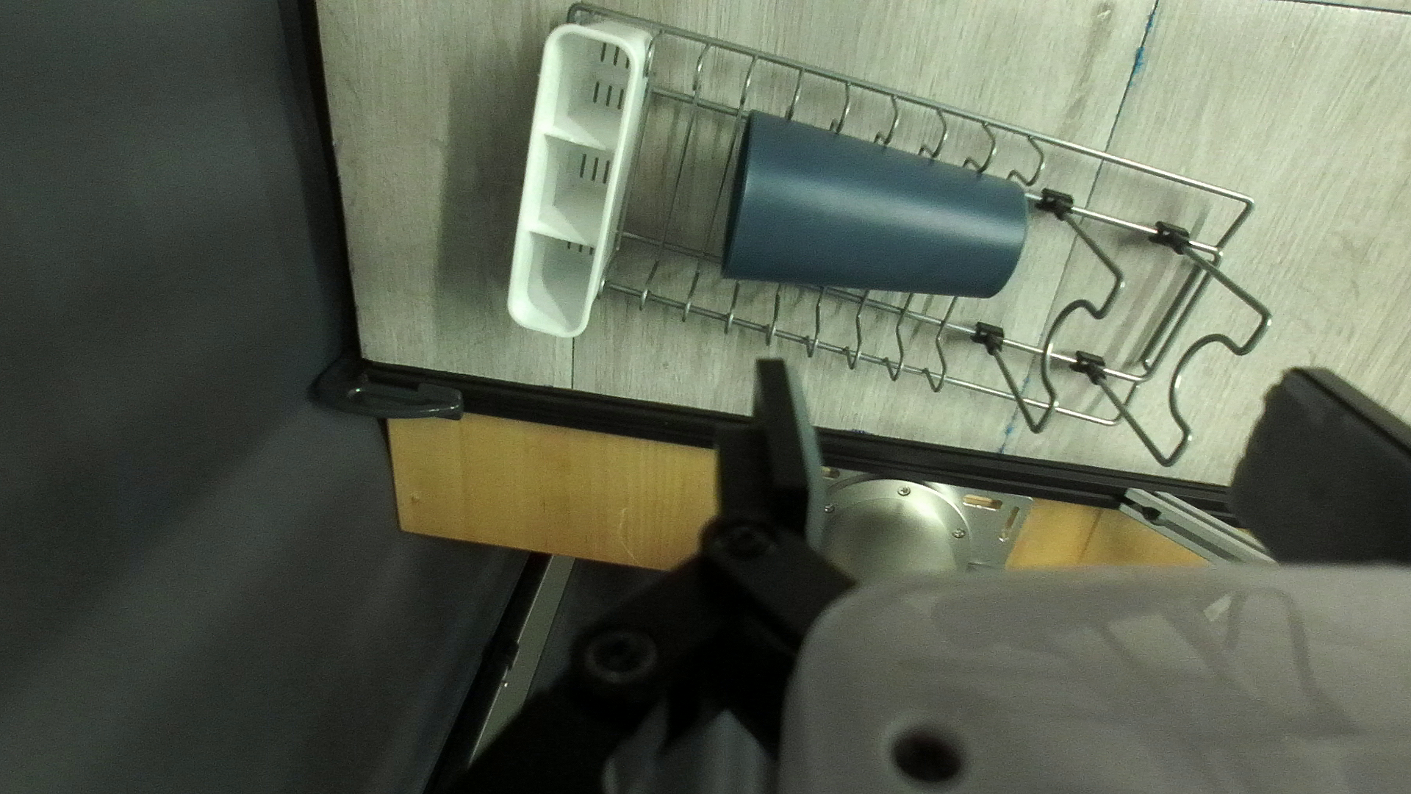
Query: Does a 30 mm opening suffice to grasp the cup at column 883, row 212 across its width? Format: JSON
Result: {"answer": false}
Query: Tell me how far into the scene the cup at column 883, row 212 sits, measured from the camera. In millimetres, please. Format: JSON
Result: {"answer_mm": 399}
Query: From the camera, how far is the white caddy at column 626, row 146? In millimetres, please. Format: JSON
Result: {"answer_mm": 406}
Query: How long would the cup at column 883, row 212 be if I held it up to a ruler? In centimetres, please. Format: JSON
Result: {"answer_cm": 15.4}
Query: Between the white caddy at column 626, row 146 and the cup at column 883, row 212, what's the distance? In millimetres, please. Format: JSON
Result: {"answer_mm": 135}
